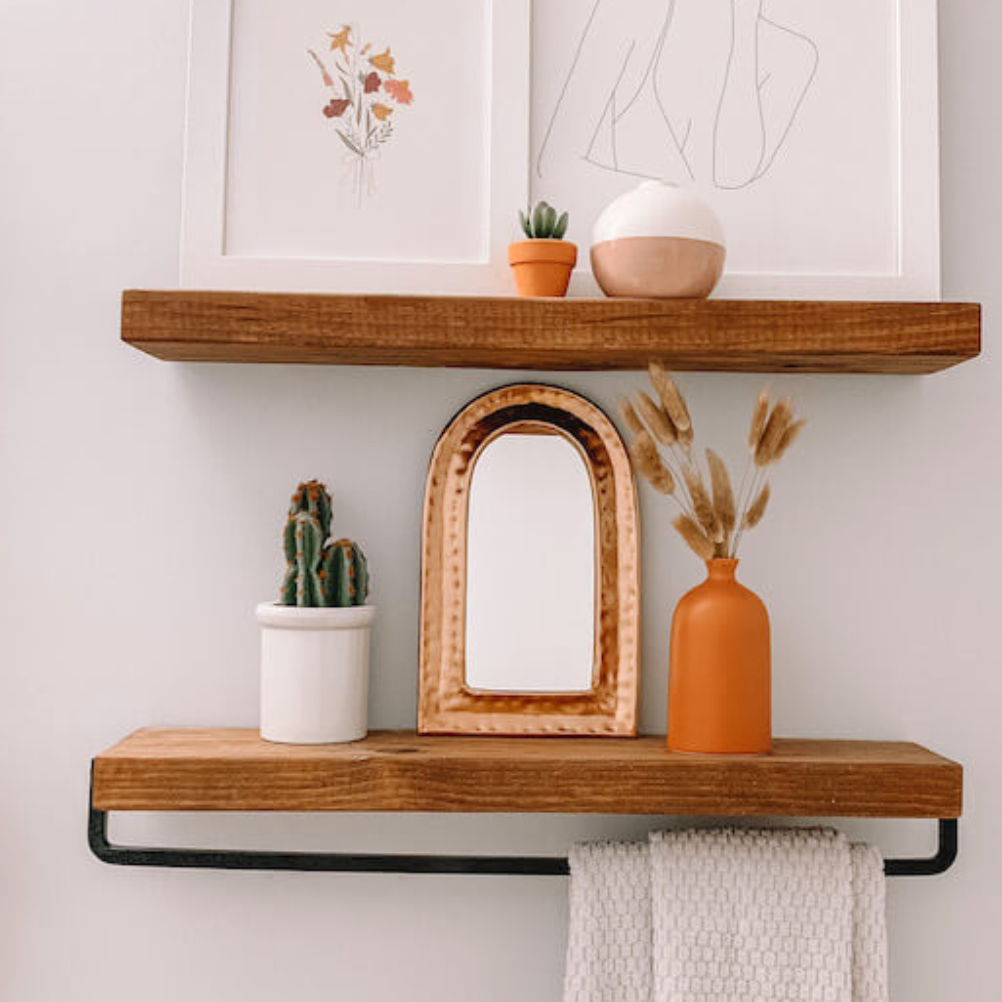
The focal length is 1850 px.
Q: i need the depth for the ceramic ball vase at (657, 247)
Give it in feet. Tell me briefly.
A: 4.2 ft from the camera.
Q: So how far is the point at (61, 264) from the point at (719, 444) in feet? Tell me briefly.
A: 1.7 ft or so.
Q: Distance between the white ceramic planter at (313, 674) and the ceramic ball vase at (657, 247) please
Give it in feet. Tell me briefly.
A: About 1.3 ft, straight-line.
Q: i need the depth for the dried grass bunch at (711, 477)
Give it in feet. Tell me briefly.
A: Maybe 4.3 ft.
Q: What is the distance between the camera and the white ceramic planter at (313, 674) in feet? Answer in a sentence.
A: The white ceramic planter at (313, 674) sits about 4.3 ft away.
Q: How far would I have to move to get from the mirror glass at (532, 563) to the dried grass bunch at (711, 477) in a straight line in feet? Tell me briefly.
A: About 0.5 ft.
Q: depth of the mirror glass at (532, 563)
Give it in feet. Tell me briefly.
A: Approximately 4.5 ft.
